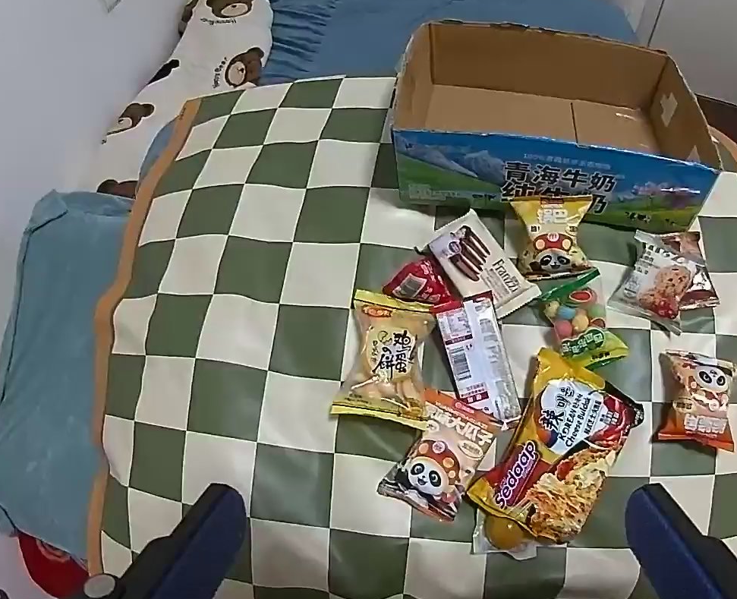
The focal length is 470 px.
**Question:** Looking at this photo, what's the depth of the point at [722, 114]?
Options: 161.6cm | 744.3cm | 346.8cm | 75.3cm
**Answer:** 161.6cm

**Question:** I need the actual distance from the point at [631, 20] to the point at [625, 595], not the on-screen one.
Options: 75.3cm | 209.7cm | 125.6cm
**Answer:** 209.7cm

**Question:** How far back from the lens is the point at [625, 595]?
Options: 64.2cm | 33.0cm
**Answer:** 33.0cm

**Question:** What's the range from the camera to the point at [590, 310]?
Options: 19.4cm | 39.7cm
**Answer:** 39.7cm

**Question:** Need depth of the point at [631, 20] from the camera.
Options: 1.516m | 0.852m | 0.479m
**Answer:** 1.516m

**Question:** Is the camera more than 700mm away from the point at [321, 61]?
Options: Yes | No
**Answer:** Yes

